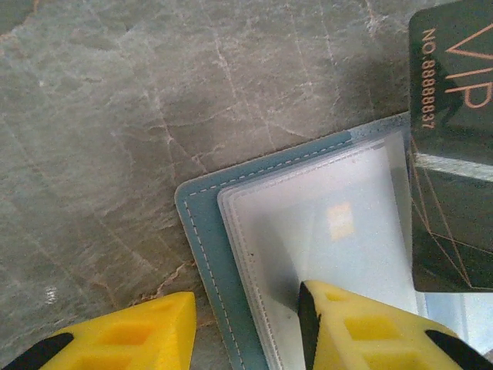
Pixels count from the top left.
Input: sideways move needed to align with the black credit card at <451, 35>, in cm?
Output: Just about 5.0 cm right.
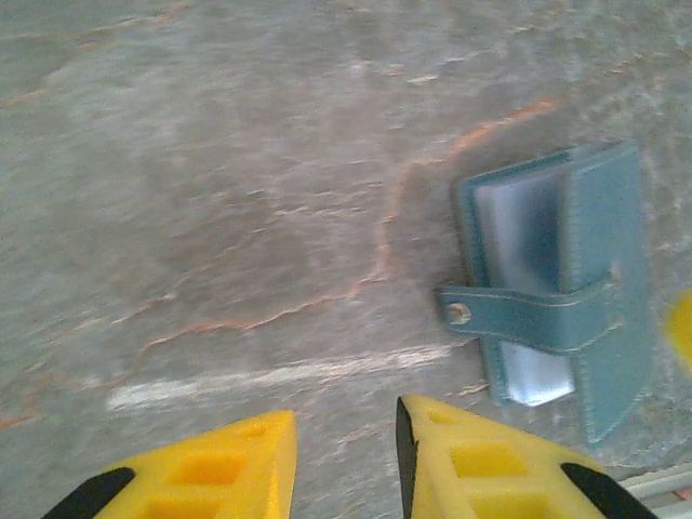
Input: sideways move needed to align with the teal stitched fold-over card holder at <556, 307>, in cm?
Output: Just about 6.9 cm right.
